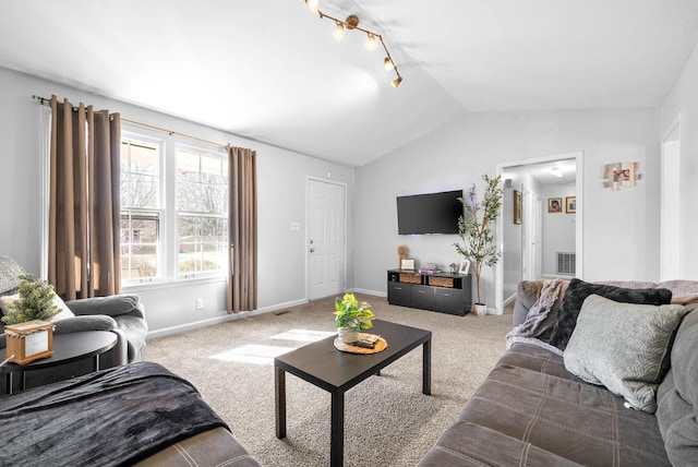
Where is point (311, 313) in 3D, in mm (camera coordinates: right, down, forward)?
(-525, 1119, 4391)

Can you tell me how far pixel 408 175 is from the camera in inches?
209

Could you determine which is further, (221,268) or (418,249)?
(418,249)

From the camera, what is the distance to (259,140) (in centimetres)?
434

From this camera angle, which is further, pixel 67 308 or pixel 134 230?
pixel 134 230

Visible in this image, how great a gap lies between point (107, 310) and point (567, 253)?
874cm

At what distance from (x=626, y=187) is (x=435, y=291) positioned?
8.27 feet

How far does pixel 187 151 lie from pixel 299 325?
2.47 m

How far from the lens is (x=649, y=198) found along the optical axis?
134 inches

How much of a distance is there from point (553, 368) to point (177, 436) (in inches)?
67.0

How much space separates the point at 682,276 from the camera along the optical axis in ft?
8.30

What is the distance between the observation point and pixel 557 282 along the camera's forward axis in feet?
6.75

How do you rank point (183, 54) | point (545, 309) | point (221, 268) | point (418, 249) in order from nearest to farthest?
point (545, 309) → point (183, 54) → point (221, 268) → point (418, 249)

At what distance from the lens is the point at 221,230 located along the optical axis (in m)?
4.06

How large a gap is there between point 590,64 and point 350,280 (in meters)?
4.53

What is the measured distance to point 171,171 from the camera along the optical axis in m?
3.53

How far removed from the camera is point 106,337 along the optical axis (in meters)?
1.83

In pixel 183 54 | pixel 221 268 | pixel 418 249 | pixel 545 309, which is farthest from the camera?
pixel 418 249

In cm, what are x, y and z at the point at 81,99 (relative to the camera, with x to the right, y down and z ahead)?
(-245, -122, 288)

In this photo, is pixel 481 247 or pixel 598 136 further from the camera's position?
pixel 481 247

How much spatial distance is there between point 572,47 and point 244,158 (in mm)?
3530

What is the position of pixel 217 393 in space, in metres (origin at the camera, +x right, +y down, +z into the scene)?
(-0.94, 1.14, 2.24)

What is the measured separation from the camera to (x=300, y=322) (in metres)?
3.97
